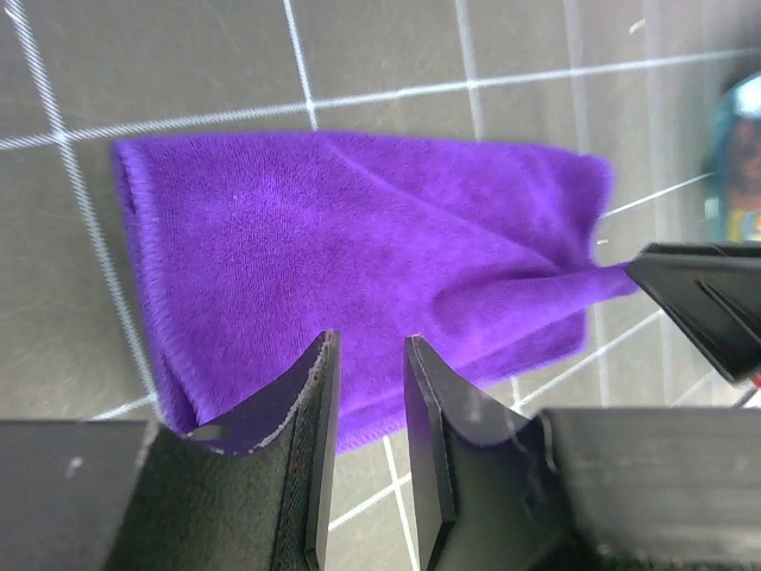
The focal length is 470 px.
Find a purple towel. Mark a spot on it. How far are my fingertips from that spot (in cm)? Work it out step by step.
Where the fingertips would meet: at (371, 345), depth ≈ 14.9 cm
Purple towel: at (270, 238), depth ≈ 20.9 cm
Forward = object depth - fingertip depth = 20.9 - 14.9 = 6.0 cm
Right of the fingertips ≈ -4.6 cm
Down from the fingertips ≈ -4.0 cm
Total distance = √(forward² + right² + down²) = √(6.0² + (-4.6)² + (-4.0)²) = 8.6 cm
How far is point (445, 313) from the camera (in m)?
0.268
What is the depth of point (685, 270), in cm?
24.7
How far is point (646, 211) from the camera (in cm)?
40.2
